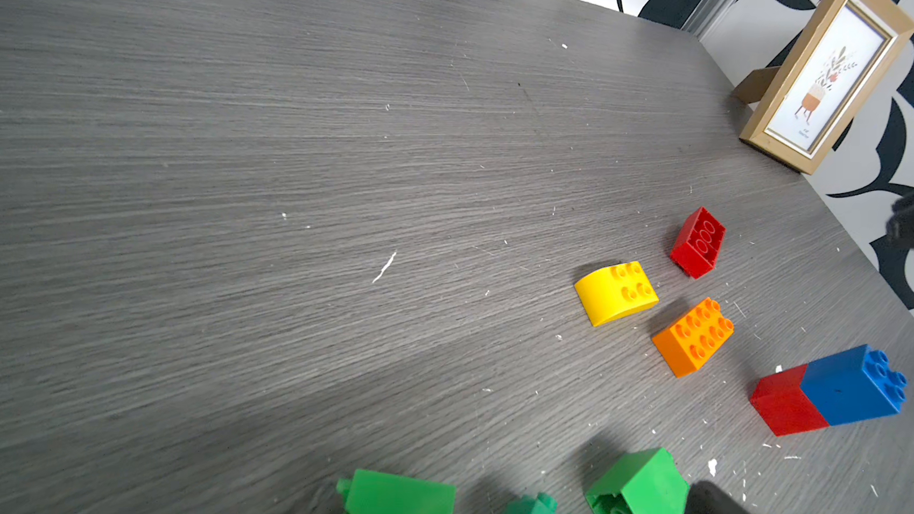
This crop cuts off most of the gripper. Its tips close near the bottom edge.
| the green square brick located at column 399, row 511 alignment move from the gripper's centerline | 38 millimeters left; 33 millimeters down |
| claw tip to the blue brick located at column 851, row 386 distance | 261 millimeters |
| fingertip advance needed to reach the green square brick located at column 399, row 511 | 21 millimeters |
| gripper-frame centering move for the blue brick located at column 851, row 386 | 222 millimeters right; 63 millimeters down |
